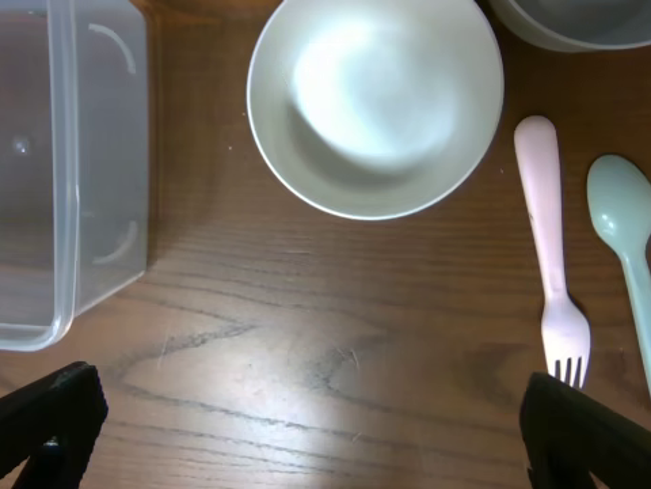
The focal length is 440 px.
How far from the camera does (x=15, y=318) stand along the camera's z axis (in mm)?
286

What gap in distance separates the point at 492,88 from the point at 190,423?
0.265 meters

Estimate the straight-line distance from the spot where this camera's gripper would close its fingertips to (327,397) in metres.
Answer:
0.193

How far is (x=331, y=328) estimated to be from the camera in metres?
0.271

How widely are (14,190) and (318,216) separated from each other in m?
0.197

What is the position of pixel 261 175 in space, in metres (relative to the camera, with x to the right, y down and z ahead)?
(-0.039, -0.041, 0.262)

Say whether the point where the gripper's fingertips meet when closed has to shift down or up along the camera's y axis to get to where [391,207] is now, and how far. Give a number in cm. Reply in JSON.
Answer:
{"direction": "up", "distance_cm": 5.3}

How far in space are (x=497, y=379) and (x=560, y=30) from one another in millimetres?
199

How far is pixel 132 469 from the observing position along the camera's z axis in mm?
295

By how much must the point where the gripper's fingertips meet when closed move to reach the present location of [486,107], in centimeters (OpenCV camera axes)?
(8.0, -9.9, 11.6)

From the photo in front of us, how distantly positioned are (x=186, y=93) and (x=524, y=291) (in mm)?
230

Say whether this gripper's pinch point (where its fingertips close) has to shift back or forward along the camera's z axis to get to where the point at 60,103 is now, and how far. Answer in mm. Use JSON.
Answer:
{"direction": "forward", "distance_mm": 77}

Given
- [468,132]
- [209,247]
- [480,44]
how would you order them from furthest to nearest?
1. [209,247]
2. [468,132]
3. [480,44]

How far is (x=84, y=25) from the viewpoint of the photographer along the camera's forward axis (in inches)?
8.27

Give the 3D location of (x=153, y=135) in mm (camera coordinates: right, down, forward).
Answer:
(-105, -67, 263)

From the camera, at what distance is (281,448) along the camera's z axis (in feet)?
0.933

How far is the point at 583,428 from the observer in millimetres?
74

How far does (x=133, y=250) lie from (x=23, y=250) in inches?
3.05

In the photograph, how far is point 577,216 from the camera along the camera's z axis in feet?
0.828

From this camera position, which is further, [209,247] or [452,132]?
[209,247]

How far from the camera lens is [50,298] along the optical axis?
281mm

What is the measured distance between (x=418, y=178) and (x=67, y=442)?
207mm

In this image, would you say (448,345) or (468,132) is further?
(448,345)

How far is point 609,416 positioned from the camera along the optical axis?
0.247 feet

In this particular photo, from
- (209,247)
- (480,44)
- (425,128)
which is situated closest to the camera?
(480,44)

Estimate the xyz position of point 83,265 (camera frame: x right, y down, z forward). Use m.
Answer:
(-0.105, 0.009, 0.186)

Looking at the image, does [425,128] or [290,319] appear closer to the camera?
[425,128]
